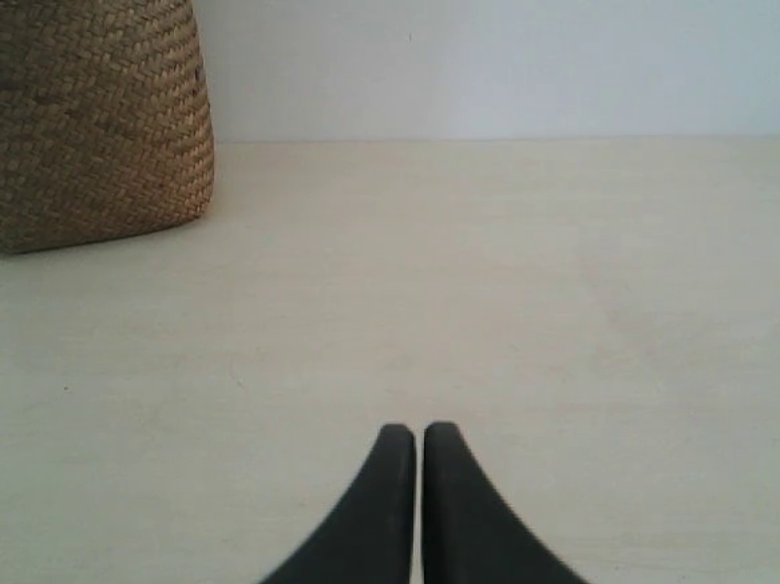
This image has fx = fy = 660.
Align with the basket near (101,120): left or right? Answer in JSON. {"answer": "left"}
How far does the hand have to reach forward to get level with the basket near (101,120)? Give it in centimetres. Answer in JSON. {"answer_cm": 36.2}
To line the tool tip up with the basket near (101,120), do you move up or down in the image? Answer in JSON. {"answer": "up"}
